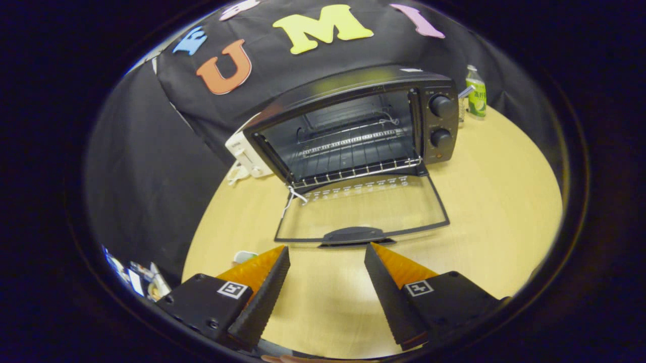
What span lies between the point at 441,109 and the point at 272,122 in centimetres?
23.6

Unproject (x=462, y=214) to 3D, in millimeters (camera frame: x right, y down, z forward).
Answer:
(219, 48, 197)

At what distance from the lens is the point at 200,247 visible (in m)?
0.355

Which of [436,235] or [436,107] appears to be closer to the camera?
[436,107]

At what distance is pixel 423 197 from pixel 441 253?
11.7cm

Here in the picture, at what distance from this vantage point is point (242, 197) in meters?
0.456

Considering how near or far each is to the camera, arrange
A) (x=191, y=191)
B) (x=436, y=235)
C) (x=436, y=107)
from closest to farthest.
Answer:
1. (x=436, y=107)
2. (x=436, y=235)
3. (x=191, y=191)

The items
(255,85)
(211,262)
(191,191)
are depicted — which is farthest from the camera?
(191,191)

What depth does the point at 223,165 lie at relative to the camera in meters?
0.855

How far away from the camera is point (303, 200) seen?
0.353 m

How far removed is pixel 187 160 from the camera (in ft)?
2.085

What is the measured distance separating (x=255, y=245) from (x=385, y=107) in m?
0.476

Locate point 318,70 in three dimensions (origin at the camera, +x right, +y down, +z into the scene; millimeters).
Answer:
(-32, -518, 479)

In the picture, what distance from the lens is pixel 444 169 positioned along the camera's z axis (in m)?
0.269

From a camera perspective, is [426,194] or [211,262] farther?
[211,262]

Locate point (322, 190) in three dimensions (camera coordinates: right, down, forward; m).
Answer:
(-0.010, 0.007, 0.354)

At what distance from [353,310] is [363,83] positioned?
1.140ft

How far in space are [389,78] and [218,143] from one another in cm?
93.1

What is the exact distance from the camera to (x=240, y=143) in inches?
14.32

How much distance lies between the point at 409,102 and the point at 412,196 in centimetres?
17.8

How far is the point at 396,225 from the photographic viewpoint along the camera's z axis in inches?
9.29

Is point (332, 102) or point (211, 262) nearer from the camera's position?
point (332, 102)

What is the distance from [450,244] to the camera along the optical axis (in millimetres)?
176
